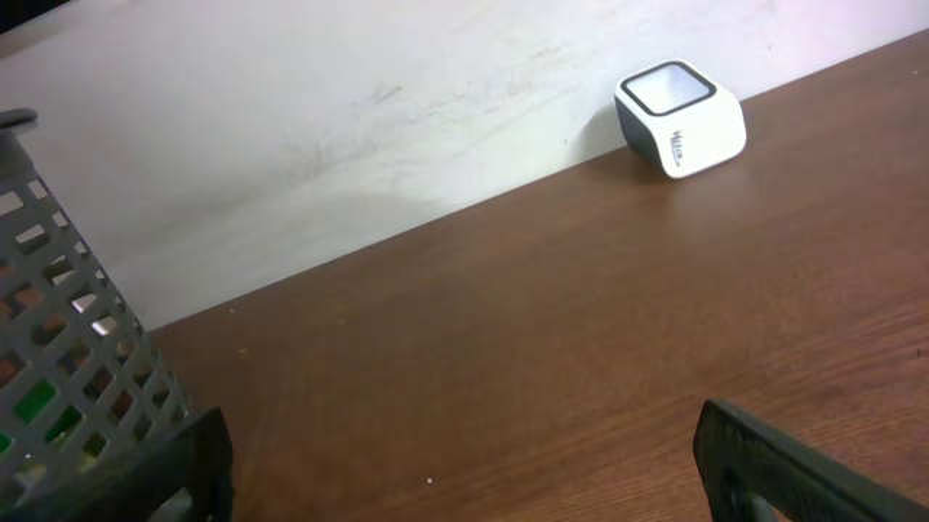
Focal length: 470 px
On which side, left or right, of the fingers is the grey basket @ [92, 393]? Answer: left
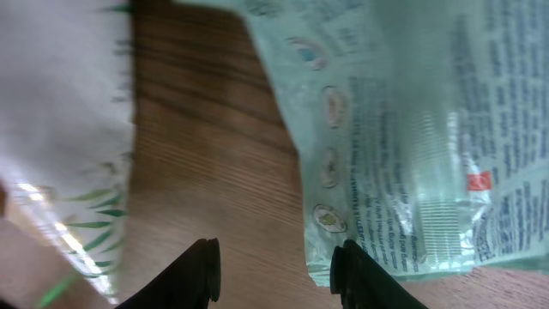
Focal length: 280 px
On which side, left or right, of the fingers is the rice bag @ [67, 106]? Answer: left
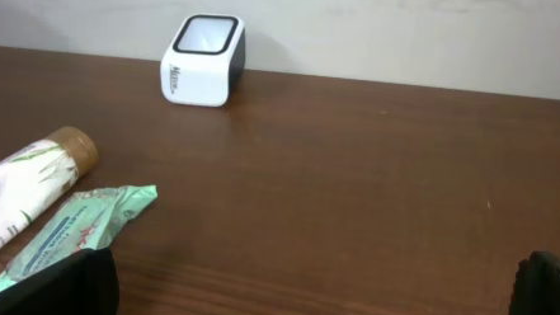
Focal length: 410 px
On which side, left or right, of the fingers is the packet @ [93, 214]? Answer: left
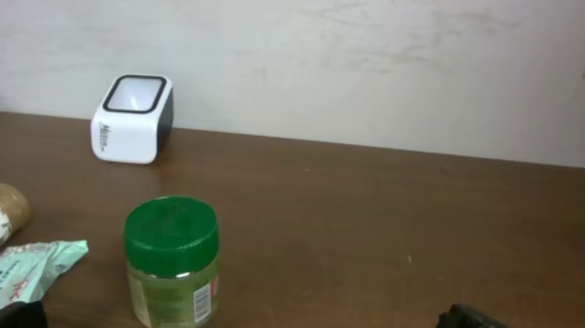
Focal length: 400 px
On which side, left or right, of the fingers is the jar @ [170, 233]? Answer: left
